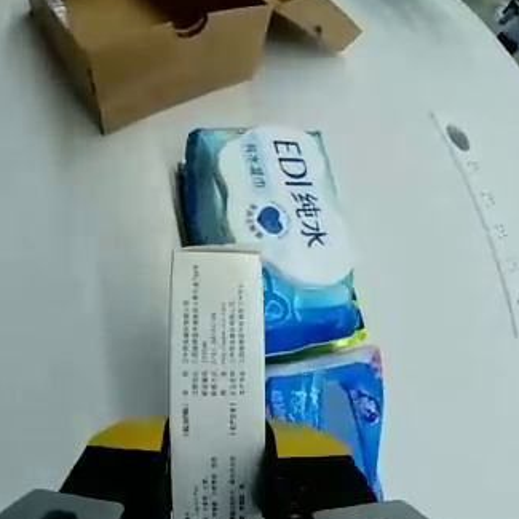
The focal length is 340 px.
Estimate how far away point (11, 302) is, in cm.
20.5
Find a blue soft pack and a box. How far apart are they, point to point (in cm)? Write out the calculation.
Blue soft pack: pixel (259, 189), depth ≈ 18.0 cm
Box: pixel (217, 307), depth ≈ 9.6 cm
Offset across the image ≈ 5.8 cm
Depth offset = 18.0 - 9.6 = 8.4 cm
Distance = sqrt(offset across the image^2 + depth offset^2) = sqrt(5.8^2 + 8.4^2) = 10.2 cm
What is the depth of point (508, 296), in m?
0.271
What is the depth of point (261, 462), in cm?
8.3
